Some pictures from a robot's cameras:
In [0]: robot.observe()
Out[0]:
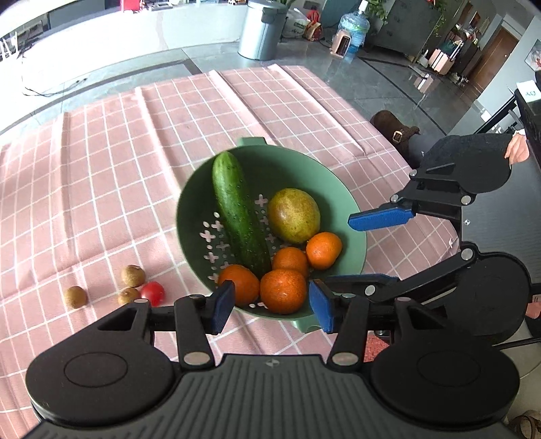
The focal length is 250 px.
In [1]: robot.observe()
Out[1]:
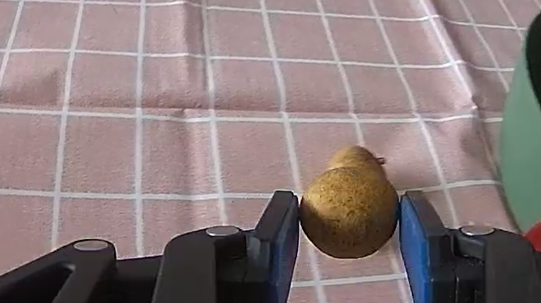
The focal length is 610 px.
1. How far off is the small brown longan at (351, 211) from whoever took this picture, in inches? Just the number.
5.7
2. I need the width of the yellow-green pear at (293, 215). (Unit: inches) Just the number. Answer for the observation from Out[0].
2.3
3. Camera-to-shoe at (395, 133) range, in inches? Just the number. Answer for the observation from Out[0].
26.2
